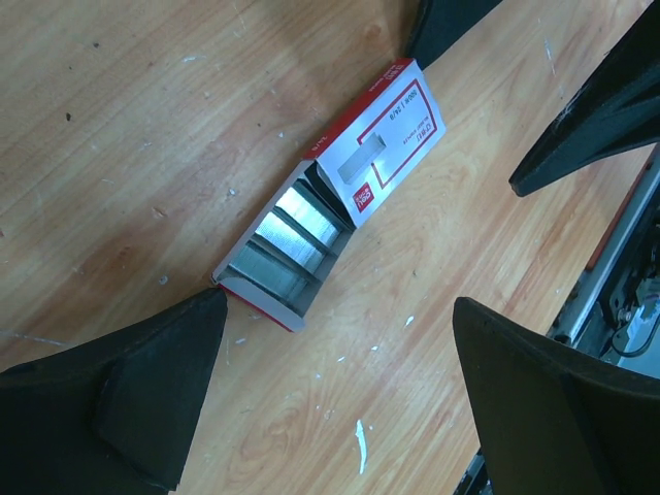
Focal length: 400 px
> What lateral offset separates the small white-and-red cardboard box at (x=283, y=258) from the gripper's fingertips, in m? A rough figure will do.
0.02 meters left
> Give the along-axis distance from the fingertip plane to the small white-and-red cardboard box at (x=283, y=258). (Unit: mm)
18 millimeters
